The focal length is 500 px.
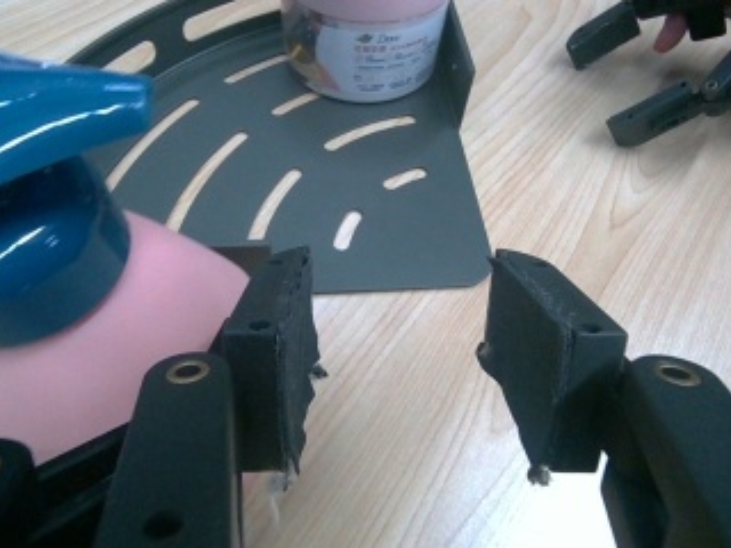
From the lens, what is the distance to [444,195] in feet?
0.830

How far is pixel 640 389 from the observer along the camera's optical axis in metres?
0.068

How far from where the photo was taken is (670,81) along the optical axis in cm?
32.2

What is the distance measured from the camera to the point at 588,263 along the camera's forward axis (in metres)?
0.238

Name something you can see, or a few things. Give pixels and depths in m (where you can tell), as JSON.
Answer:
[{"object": "blue cap", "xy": [19, 229], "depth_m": 0.073}, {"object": "pink-and-white lid", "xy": [364, 5]}, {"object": "dark slotted fan-shaped tray", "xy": [387, 218], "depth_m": 0.244}]

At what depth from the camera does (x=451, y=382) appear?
201mm

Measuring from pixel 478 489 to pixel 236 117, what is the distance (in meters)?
0.222

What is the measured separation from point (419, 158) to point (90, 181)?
203 millimetres

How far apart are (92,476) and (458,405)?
0.503ft

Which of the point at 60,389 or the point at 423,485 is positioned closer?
the point at 60,389

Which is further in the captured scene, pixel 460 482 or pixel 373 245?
pixel 373 245

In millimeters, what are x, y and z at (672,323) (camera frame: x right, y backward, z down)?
(138, -223, 22)

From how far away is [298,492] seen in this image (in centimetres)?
17.6

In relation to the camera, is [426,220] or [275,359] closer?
[275,359]

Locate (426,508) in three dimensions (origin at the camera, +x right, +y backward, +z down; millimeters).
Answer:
(21, -176, 83)

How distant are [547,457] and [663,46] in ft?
1.064

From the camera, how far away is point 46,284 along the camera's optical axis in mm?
78

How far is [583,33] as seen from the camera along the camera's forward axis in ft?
0.990
